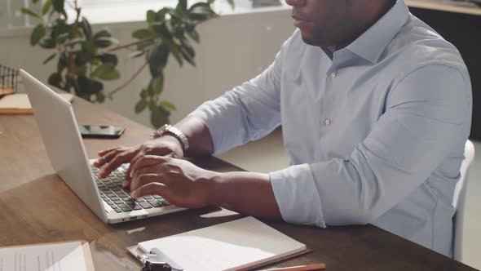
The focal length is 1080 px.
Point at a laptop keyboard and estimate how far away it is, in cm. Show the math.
Location: (122, 194)
Opposite edges: (92, 171), (168, 205)
Apparent size = √((168 − 92)² + (205 − 171)²) = 83 px
Real size ≈ 14.4 cm
Distance from the camera = focal length × real size / apparent size = 1080 × 14.4 / 83 = 187.4 cm
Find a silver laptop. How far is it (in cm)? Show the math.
Location: (80, 165)
Opposite edges: (19, 72), (135, 219)
Apparent size = √((135 − 19)² + (219 − 72)²) = 187 px
Real size ≈ 31.6 cm
Distance from the camera = focal length × real size / apparent size = 1080 × 31.6 / 187 = 182.5 cm
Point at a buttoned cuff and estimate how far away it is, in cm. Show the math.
Location: (297, 196)
Opposite edges: (284, 169), (318, 226)
Apparent size = √((318 − 284)² + (226 − 169)²) = 66 px
Real size ≈ 11.0 cm
Distance from the camera = focal length × real size / apparent size = 1080 × 11.0 / 66 = 180.0 cm
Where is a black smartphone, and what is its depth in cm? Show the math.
Location: (101, 131)
Opposite edges: (80, 131), (123, 131)
Apparent size = 123 − 80 = 43 px
Real size ≈ 9.0 cm
Distance from the camera = focal length × real size / apparent size = 1080 × 9.0 / 43 = 226.0 cm
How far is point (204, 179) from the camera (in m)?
1.820
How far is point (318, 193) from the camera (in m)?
1.785
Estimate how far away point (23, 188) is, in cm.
193.2
